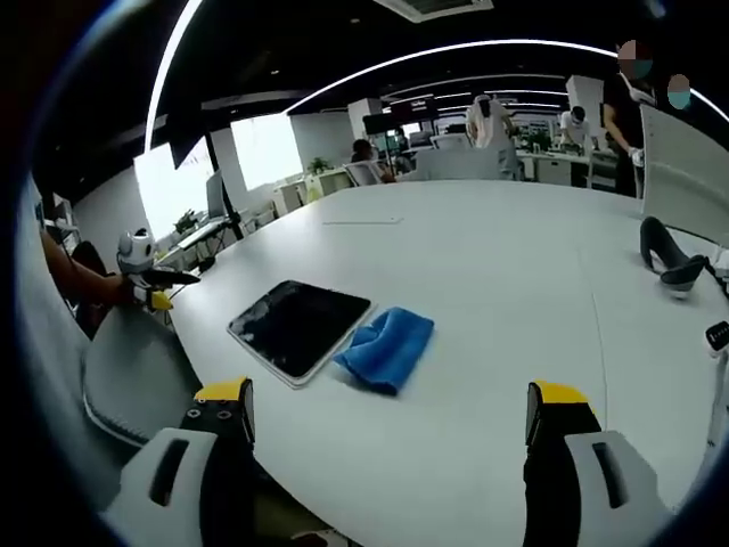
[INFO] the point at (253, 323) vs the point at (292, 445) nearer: The point at (292, 445)
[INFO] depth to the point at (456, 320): 285 millimetres
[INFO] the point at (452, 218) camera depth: 608 millimetres
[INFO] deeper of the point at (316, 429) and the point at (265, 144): The point at (265, 144)
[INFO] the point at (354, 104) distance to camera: 5099 millimetres
